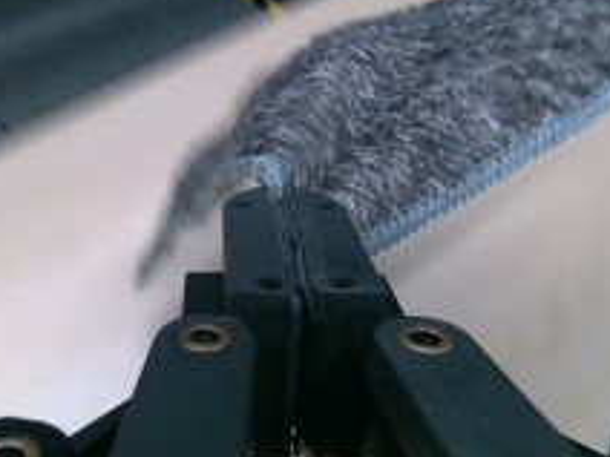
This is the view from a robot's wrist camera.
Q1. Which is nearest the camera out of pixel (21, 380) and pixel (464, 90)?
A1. pixel (464, 90)

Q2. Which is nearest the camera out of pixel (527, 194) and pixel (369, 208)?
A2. pixel (369, 208)

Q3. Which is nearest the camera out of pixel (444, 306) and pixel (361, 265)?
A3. pixel (361, 265)

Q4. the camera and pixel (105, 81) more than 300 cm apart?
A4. No.

